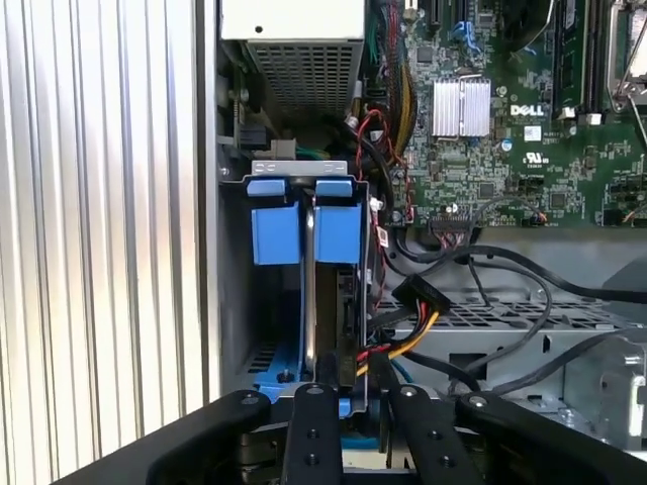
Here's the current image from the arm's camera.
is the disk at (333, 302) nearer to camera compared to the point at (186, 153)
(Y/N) Y
